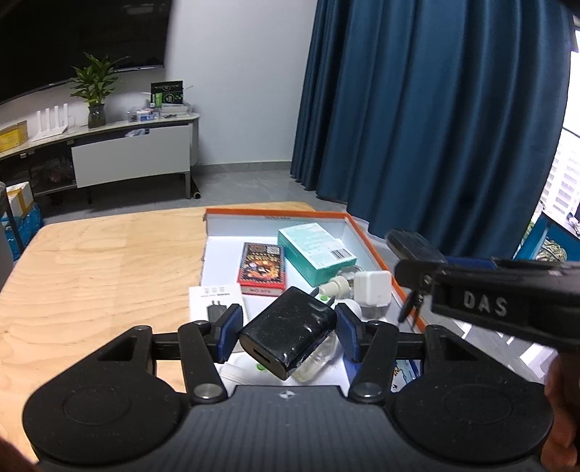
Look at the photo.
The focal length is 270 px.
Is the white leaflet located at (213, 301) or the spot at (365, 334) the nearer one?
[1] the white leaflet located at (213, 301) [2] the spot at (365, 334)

2

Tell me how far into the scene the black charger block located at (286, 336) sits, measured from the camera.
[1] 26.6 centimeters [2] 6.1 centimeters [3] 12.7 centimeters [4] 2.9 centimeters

3

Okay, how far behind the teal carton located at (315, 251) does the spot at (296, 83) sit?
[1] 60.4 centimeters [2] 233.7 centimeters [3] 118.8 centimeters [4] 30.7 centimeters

3

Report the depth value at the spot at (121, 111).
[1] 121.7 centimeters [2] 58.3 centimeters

1

